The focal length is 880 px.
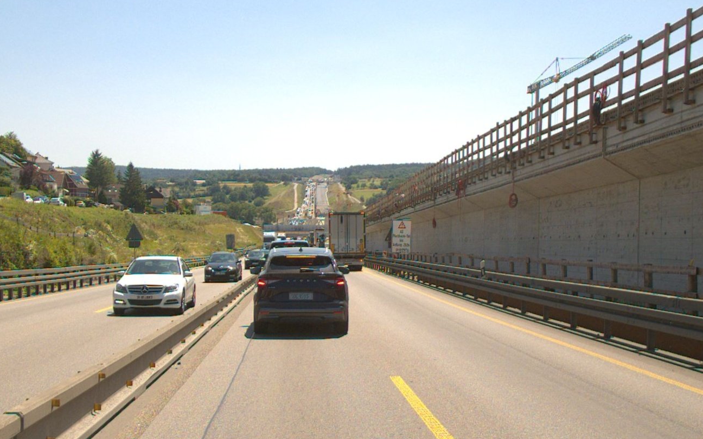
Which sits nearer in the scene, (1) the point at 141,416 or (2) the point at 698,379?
(1) the point at 141,416

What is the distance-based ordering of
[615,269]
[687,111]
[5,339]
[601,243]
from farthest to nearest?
[601,243] → [615,269] → [687,111] → [5,339]

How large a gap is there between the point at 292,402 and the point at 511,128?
26.0 meters

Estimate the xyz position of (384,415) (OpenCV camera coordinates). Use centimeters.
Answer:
(30, 175, 815)

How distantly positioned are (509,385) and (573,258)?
51.3ft

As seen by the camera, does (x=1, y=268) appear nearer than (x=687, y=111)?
No

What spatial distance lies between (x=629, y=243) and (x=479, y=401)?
55.9ft

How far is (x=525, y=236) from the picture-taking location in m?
36.0

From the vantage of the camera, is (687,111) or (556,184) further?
(556,184)

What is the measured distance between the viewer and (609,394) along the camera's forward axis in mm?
9657

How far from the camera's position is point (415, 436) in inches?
285

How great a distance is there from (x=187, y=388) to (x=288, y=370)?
1.81 meters

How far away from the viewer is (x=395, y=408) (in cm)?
859

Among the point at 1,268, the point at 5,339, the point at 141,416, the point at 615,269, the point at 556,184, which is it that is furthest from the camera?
the point at 1,268

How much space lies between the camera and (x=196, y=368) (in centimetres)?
1161

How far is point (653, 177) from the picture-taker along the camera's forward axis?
912 inches

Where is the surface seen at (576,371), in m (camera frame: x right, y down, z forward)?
(2.92, 1.88, 11.45)

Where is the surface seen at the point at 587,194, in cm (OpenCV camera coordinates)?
(753, -74, 2848)

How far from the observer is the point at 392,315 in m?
21.2

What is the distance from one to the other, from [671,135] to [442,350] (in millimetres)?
8979

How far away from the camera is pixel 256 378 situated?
1068 centimetres

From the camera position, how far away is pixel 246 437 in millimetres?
7162

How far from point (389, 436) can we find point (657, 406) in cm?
319
